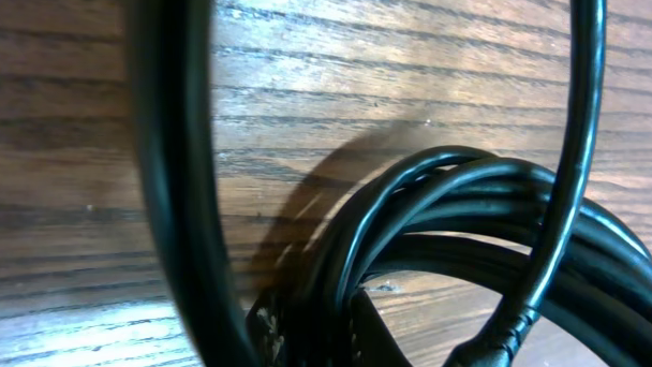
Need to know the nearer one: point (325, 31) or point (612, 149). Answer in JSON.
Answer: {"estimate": "point (325, 31)"}
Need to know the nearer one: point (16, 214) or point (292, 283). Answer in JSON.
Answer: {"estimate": "point (16, 214)"}
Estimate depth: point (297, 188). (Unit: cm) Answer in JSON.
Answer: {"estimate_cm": 8.7}
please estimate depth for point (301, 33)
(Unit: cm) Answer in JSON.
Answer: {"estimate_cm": 7.2}
